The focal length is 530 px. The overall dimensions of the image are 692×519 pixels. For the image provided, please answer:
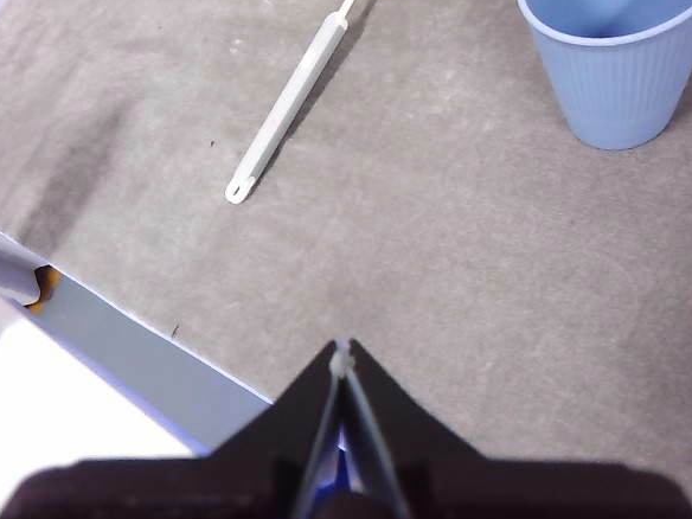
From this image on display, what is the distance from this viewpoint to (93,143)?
514 millimetres

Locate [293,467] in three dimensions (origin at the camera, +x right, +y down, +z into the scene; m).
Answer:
(-0.007, 0.027, 0.069)

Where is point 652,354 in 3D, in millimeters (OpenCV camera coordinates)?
(149, 46, 263)

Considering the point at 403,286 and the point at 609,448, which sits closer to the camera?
the point at 609,448

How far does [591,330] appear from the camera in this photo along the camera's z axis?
27.7 cm

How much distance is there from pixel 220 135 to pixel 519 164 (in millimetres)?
244

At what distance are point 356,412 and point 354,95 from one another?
32.9 cm

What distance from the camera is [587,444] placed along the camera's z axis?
0.262 m

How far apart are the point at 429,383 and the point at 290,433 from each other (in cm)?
22.7

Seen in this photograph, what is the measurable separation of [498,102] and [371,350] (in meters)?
0.178

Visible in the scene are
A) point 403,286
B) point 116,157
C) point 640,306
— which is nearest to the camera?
point 640,306

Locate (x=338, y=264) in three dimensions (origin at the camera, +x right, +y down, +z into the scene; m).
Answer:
(-0.005, 0.004, 0.353)

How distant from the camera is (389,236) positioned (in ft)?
1.131

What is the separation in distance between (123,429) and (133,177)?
0.216 meters

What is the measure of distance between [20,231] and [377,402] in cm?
53.0

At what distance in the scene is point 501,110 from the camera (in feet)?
1.119

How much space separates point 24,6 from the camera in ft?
2.227

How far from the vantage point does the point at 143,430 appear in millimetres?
375

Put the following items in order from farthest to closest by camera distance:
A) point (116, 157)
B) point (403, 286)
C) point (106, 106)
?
point (106, 106) → point (116, 157) → point (403, 286)

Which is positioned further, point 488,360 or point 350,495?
point 488,360

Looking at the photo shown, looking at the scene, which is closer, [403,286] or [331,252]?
[403,286]

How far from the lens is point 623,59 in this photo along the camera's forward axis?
22.2 centimetres

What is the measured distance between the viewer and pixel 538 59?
1.122 ft
